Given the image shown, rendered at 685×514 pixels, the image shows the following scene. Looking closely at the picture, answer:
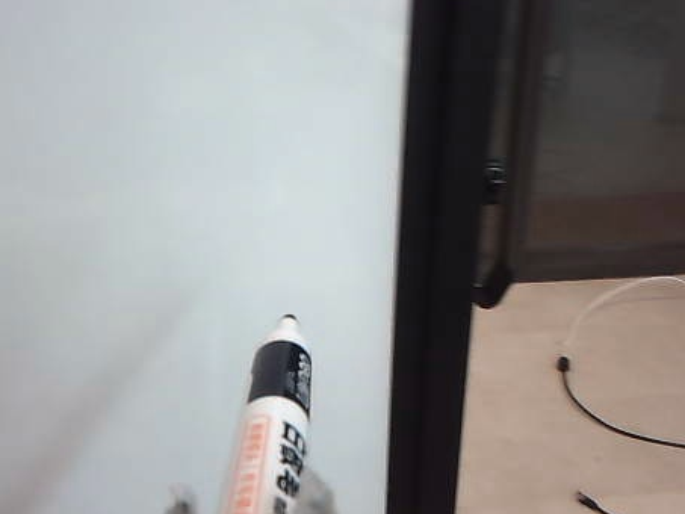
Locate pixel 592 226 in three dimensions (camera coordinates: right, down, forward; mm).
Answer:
(765, -96, 2160)

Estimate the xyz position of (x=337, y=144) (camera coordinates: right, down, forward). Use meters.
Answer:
(-0.002, -0.050, 0.302)

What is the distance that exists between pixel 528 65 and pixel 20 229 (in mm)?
1808

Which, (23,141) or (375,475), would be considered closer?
(23,141)

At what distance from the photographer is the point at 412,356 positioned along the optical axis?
0.35 metres

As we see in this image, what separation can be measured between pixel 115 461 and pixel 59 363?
0.07m

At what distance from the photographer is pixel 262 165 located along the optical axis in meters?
0.30

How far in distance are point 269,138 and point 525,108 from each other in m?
1.79

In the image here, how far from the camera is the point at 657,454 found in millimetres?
1492

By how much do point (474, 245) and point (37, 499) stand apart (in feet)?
0.88

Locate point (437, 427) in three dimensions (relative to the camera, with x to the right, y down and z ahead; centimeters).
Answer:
(4.9, 8.8, 35.8)

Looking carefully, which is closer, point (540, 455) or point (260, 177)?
point (260, 177)

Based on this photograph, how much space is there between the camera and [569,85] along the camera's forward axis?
1.95 metres

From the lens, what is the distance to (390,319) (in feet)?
1.12

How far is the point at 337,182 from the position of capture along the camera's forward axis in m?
0.31

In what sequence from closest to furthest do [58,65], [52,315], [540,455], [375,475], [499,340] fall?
[58,65] → [52,315] → [375,475] → [540,455] → [499,340]

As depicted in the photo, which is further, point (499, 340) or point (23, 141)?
point (499, 340)

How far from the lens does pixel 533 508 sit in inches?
52.82

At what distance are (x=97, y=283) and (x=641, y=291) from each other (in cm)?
213.3

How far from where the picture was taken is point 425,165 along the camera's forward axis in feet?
1.00

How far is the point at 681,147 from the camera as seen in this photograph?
207.9 cm

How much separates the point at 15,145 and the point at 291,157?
11.8 cm

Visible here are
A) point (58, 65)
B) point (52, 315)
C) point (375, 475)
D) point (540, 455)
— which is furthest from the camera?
point (540, 455)
